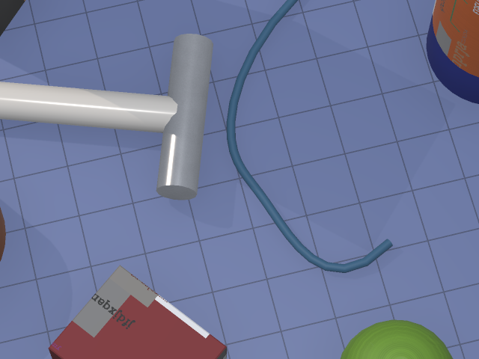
Q: Depth of pixel (93, 315) from the viewer? Tell me briefly.
A: 1.072 m.
Q: how far away is the hammer located at (135, 112) from the camera in this shot
Answer in a sentence.
A: Its depth is about 1.127 m.
Q: In this image, is pixel (392, 34) over 2.4 m away from the camera?
A: No
Q: Need depth of pixel (451, 155) from the camera. Tell me briefly.
A: 1.143 m.
Q: What's the distance to pixel (308, 225) from the camera position? Answer in a sentence.
A: The camera is 1.125 m from pixel (308, 225).
